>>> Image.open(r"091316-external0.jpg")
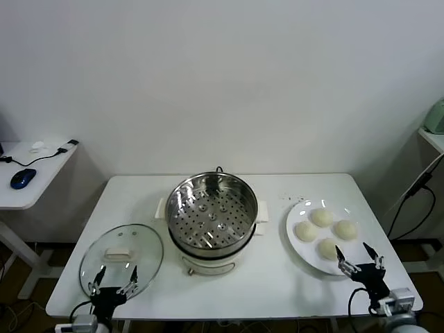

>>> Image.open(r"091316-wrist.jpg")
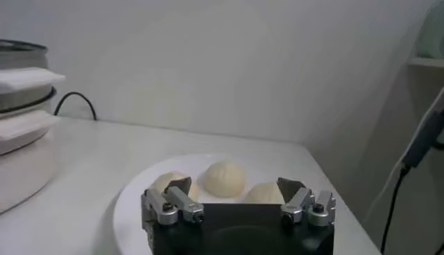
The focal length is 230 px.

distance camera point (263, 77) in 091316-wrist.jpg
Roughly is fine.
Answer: approx. 22 inches
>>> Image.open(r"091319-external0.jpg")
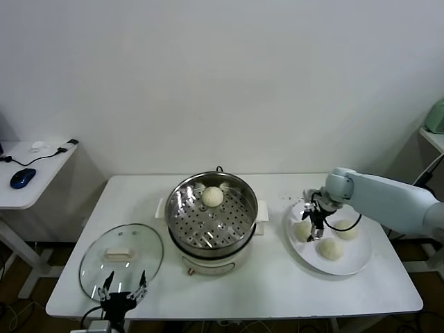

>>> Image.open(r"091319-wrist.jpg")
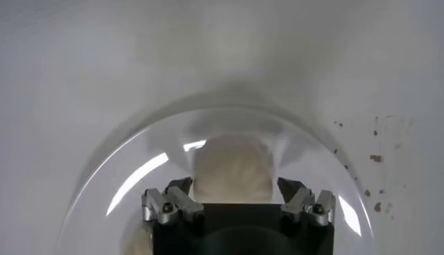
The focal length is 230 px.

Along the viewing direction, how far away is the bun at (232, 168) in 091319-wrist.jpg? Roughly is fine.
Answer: approx. 9 inches
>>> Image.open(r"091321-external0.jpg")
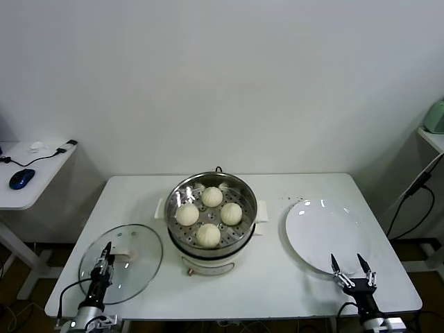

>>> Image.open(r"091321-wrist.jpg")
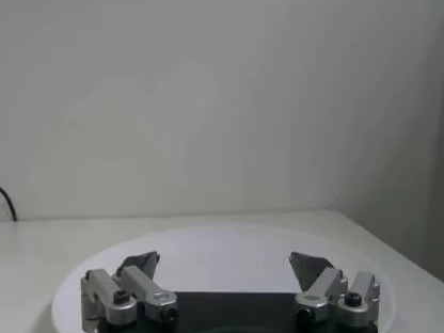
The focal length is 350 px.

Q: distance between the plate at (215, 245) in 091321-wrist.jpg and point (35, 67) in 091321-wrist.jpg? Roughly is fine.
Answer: approx. 18 inches
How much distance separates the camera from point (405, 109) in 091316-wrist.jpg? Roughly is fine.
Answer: approx. 23 inches
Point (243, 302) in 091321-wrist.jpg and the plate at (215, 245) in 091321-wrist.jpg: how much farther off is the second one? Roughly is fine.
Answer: approx. 13 inches
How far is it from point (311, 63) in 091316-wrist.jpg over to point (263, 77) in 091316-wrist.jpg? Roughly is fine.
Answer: approx. 5 inches
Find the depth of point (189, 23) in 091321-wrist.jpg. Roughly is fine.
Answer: approx. 25 inches
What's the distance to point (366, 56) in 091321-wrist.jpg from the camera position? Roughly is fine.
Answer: approx. 26 inches
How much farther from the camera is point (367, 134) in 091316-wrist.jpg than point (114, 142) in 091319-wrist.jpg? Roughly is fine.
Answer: 15 inches
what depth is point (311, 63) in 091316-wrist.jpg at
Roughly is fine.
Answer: approx. 22 inches
